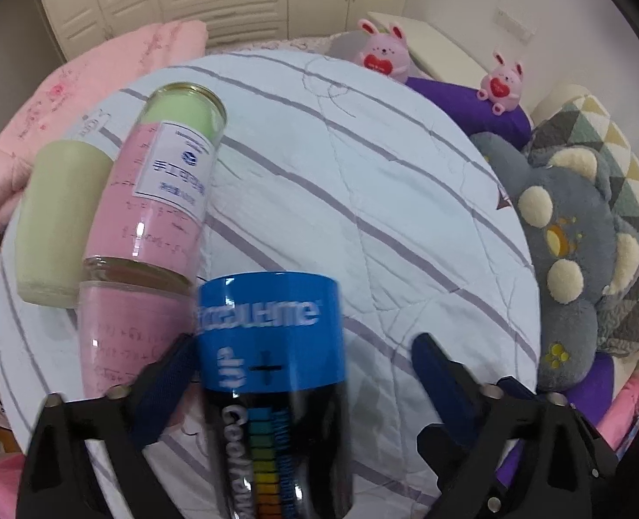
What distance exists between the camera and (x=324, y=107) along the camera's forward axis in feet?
0.713

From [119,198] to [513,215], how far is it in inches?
11.39

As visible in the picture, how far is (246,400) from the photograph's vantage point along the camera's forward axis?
79 millimetres

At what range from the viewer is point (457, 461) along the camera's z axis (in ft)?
0.230

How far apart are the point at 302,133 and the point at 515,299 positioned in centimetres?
21.4

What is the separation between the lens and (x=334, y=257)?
165mm

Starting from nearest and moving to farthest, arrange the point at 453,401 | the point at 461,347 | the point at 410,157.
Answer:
the point at 453,401 < the point at 461,347 < the point at 410,157

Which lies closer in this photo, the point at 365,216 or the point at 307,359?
the point at 307,359

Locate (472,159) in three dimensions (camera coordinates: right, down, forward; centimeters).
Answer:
(14.8, -9.5, 21.4)

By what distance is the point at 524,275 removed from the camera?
6.83 inches

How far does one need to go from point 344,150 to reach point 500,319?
0.173 metres

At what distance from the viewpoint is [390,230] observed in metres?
0.174

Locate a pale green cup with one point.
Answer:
(56, 217)

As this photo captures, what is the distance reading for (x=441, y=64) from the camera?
75.9 centimetres

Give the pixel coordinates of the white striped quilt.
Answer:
[374,200]

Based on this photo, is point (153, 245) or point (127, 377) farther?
point (153, 245)

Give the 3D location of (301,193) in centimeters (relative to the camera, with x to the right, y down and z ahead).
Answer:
(-1.2, -4.5, 18.0)

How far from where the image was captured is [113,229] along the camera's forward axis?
9.6 cm

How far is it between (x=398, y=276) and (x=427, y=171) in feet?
0.316
